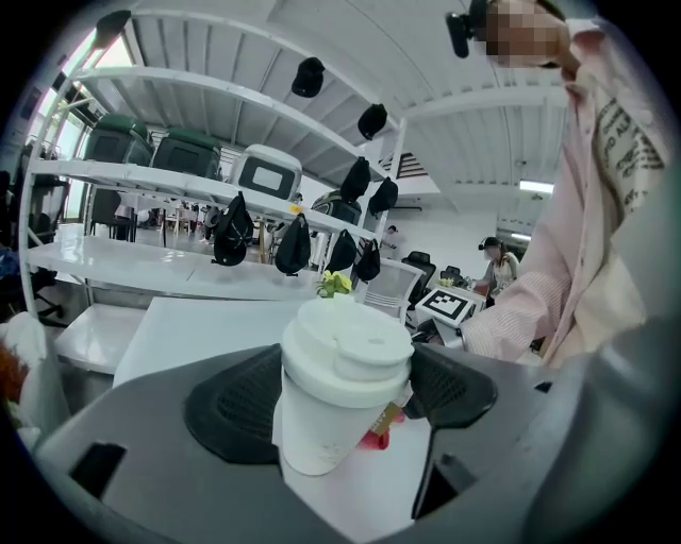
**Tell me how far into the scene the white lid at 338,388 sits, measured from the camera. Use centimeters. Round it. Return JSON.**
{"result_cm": 6}

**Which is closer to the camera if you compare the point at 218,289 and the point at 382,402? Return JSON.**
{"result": "point at 382,402"}

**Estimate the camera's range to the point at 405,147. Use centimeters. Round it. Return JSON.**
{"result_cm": 199}

